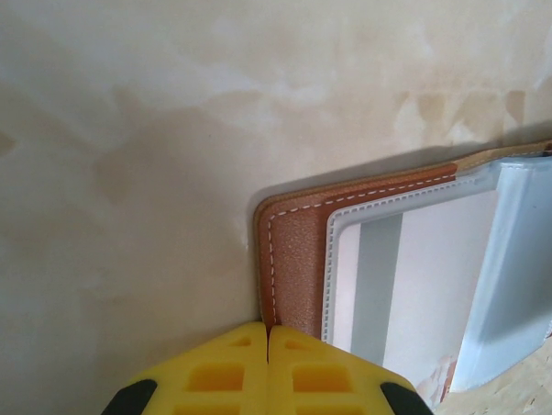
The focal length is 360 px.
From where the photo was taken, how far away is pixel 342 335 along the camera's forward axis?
0.320 feet

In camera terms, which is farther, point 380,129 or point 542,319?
point 542,319

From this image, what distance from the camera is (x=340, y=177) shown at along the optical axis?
3.41 inches

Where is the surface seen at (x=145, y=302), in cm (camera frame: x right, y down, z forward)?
(-2.7, 2.0, 7.3)

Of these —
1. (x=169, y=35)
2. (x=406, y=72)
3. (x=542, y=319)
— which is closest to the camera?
(x=169, y=35)

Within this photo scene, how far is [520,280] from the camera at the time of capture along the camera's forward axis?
0.131 m

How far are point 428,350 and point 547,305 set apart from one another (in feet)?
0.231

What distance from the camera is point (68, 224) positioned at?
0.199 ft

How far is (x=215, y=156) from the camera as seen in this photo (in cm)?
6.9

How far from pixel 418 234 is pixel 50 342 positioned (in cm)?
8.9

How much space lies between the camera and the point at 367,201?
0.086 metres

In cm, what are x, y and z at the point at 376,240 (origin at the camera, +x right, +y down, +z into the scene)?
(2.5, 0.8, 9.1)

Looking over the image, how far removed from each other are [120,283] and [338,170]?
53mm

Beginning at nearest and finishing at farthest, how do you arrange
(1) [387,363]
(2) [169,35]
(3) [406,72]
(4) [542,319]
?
1. (2) [169,35]
2. (3) [406,72]
3. (1) [387,363]
4. (4) [542,319]

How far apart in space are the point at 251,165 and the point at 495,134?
0.267 feet

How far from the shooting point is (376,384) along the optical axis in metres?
0.063

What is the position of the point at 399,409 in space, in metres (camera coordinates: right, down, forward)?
(0.019, 0.031, 0.056)

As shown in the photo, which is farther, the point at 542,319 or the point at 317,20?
the point at 542,319

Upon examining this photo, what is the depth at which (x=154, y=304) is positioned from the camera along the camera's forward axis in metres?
0.074

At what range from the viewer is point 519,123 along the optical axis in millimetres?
114

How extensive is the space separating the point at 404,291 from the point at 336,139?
5.1cm

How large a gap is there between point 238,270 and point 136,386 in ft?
0.102
